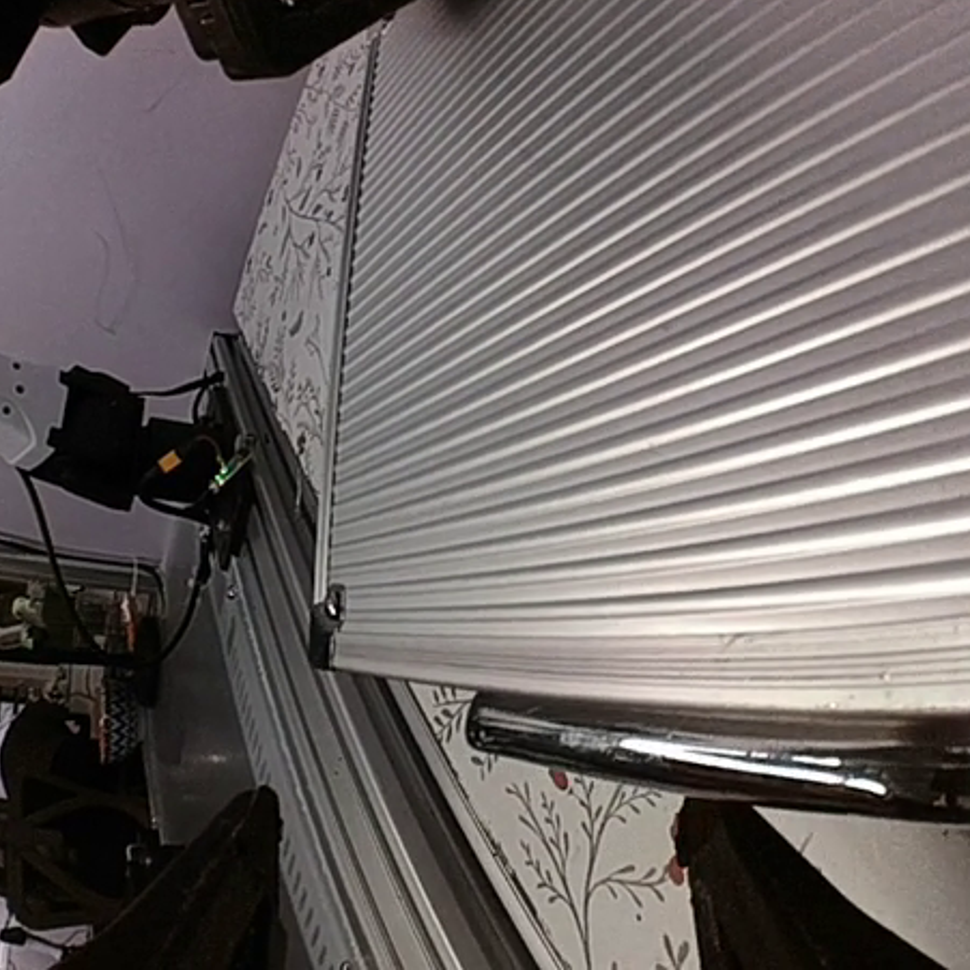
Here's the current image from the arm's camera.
camera view, up or down, to get the fingers pointed at the chrome handle seen at x=753, y=764
Answer:
Camera frame says up.
I'm aiming for the chrome handle seen at x=753, y=764: left or right from here?
Answer:
Should be right.
